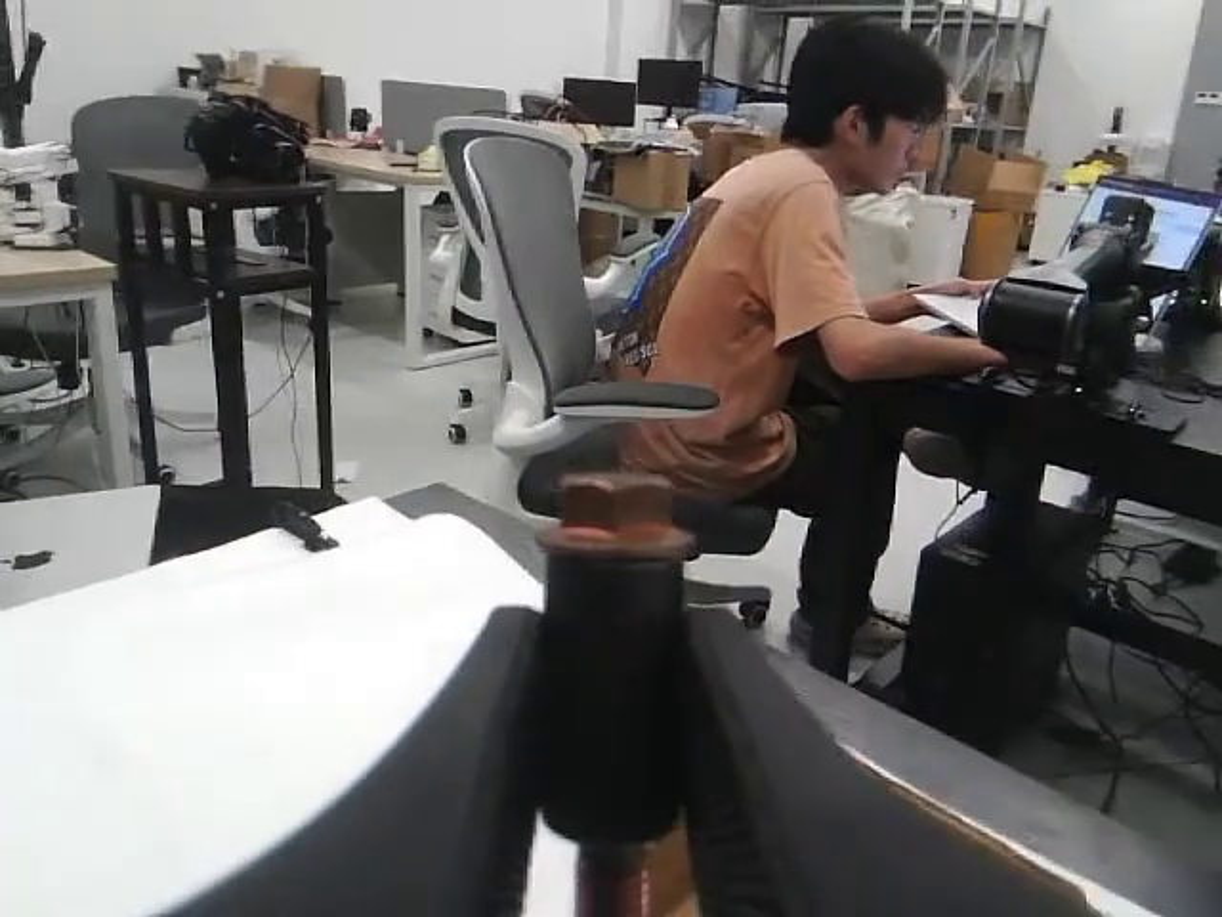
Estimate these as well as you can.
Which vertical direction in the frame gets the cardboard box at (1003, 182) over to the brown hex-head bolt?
down
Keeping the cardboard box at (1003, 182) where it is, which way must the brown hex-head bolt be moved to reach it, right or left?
right
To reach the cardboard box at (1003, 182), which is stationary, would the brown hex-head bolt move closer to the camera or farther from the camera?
farther
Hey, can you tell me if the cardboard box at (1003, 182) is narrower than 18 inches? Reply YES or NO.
YES
